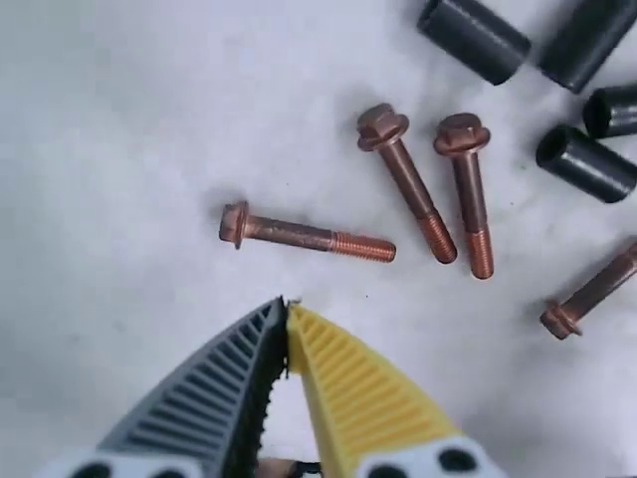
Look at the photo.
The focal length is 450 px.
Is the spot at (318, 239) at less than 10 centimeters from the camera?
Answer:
Nope
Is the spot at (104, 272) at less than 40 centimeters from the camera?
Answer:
Yep
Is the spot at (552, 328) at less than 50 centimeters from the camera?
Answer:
Yep
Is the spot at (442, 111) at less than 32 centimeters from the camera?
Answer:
Yep
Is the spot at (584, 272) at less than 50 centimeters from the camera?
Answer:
Yep
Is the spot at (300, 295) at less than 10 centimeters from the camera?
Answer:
Nope
